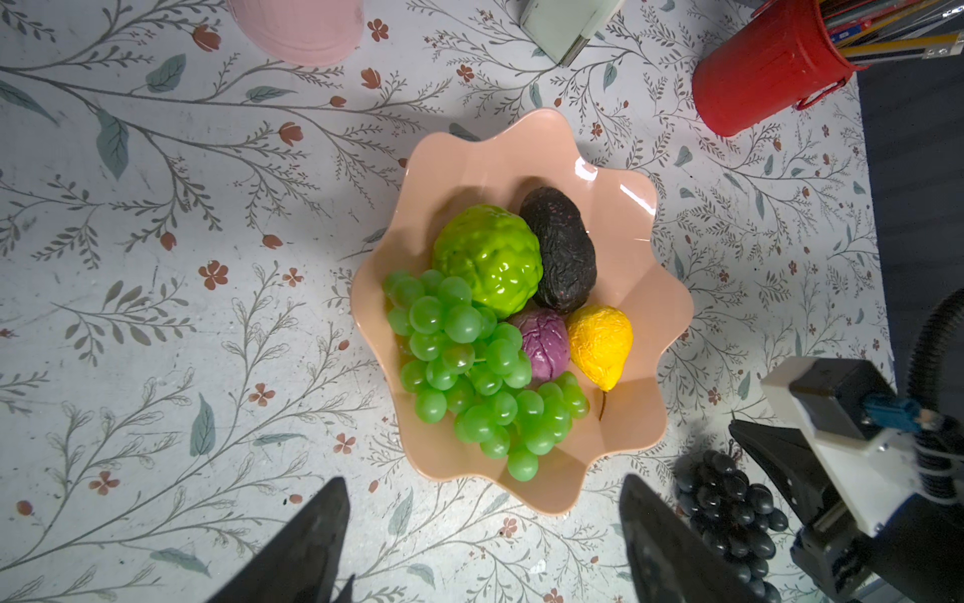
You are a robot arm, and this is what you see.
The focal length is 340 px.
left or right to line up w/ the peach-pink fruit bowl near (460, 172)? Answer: left
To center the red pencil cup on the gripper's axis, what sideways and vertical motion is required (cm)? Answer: 28.4 cm right, 13.4 cm up
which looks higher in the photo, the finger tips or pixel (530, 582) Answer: the finger tips
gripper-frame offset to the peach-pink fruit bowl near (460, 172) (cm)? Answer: 1.2 cm left, 5.7 cm up, 18.7 cm forward
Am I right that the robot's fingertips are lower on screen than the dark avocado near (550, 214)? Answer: yes
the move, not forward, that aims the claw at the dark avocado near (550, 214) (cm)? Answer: 5.1 cm right, 3.2 cm up
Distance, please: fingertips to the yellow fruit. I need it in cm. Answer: around 17.8 cm
